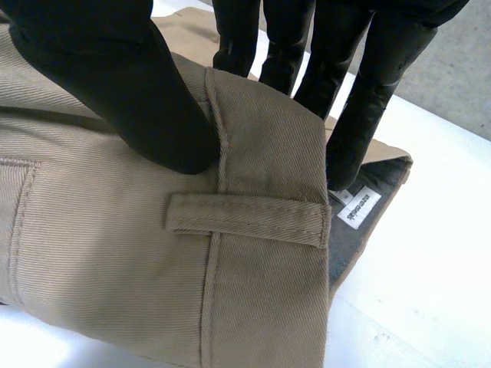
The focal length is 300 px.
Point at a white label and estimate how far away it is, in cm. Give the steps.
Position in the image: (357, 210)
Endpoints: (351, 200), (368, 213)
Span in the image = √((368 - 351)² + (213 - 200)²) = 21 px
Physical span ≈ 1.6 cm
Depth = focal length · physical span / span in the image = 300 · 1.6 / 21 = 22.9 cm
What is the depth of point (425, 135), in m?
0.458
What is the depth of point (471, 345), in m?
0.175
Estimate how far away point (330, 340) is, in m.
0.156
